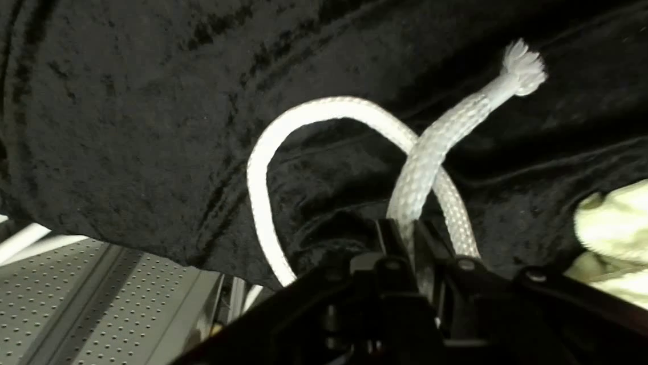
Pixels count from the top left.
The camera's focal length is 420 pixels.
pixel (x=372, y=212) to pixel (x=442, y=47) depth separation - 5.5 cm
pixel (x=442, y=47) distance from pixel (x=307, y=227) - 15.8 cm
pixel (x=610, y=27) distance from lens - 23.5 cm
